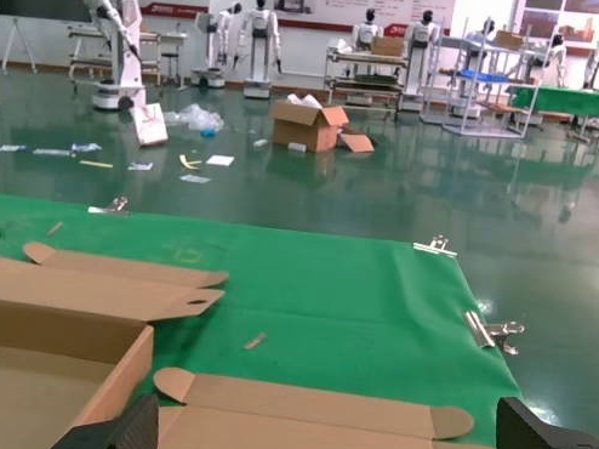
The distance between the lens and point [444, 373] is 1.8 feet.
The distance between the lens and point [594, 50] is 20.5 feet.
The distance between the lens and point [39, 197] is 10.0 feet.
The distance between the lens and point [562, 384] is 6.2 feet.
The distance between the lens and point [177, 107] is 18.9 feet.
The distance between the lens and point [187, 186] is 11.2 feet.
